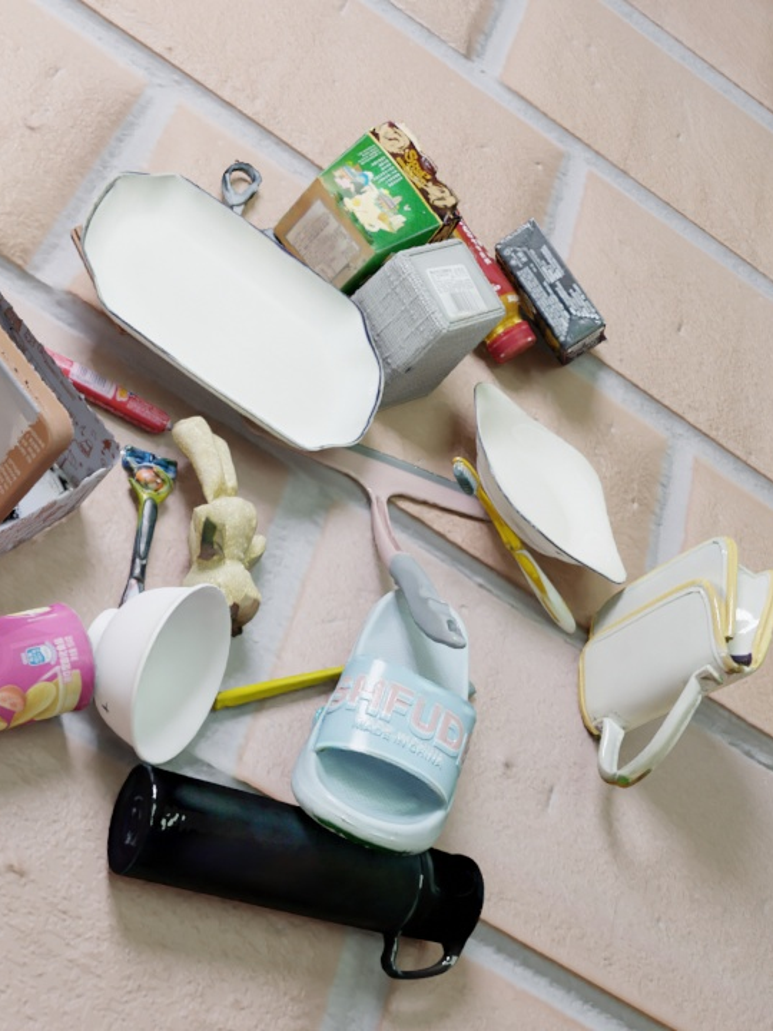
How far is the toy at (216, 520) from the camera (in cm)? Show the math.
Edge pixels: (217, 435), (234, 634)
True size across the view ≈ 14.0 cm
Size in pixels = √((234 - 217)² + (634 - 435)²) = 200 px
Focal length ≈ 1310 px
Distance = focal length × true size / size in pixels = 1310 × 14.0 / 200 = 91.7 cm
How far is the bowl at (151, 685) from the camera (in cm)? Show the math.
Edge pixels: (160, 588), (160, 764)
True size across the view ≈ 11.2 cm
Size in pixels = 764 - 588 = 176 px
Distance = focal length × true size / size in pixels = 1310 × 11.2 / 176 = 83.4 cm
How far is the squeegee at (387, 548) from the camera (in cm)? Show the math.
Edge pixels: (333, 448), (464, 646)
True size across the view ≈ 17.4 cm
Size in pixels = √((464 - 333)² + (646 - 448)²) = 237 px
Distance = focal length × true size / size in pixels = 1310 × 17.4 / 237 = 96.2 cm
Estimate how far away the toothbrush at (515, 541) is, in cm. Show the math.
Edge pixels: (454, 458), (572, 633)
True size across the view ≈ 16.5 cm
Size in pixels = √((572 - 454)² + (633 - 458)²) = 211 px
Distance = focal length × true size / size in pixels = 1310 × 16.5 / 211 = 102.4 cm
